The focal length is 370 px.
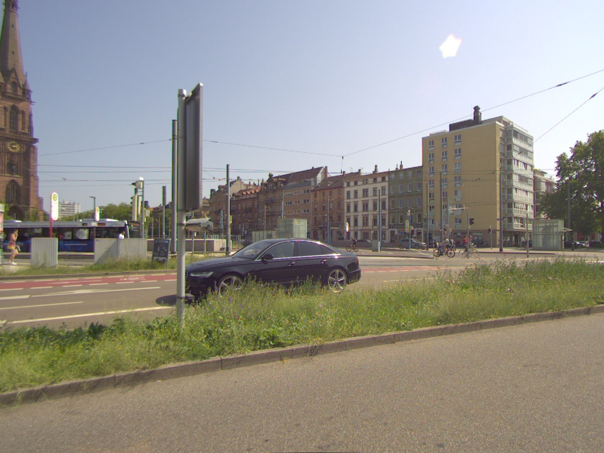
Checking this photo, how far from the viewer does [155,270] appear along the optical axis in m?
14.6

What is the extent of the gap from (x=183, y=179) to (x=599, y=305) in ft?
26.6

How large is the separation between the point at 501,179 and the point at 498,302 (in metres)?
74.6

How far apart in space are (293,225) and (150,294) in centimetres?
4426

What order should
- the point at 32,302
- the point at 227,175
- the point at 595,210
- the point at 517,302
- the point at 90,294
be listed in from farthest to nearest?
the point at 595,210 → the point at 227,175 → the point at 90,294 → the point at 32,302 → the point at 517,302

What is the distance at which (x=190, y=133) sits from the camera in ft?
16.9

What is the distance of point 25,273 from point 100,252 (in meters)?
2.86

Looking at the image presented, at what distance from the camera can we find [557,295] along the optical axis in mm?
6714

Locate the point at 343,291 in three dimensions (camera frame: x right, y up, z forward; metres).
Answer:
(0.86, -1.30, 7.64)

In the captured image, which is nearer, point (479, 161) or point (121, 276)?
point (121, 276)

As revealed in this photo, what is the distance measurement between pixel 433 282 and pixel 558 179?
73.0 meters

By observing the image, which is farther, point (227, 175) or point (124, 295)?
point (227, 175)

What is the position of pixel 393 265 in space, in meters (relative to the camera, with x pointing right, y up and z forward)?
(4.60, -1.89, 18.46)

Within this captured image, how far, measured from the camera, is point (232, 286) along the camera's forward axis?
23.7 feet

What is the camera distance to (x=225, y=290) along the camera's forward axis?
687 centimetres

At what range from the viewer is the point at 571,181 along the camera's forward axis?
64851 millimetres

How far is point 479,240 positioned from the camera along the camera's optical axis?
228 ft

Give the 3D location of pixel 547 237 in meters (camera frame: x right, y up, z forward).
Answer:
(35.03, -1.51, 51.52)

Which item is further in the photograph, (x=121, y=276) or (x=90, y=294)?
(x=121, y=276)

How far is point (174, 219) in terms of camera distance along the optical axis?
523 centimetres

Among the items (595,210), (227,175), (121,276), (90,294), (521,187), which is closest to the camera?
(90,294)

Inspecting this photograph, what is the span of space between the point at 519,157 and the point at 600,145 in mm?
13943

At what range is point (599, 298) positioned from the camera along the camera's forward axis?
742 centimetres
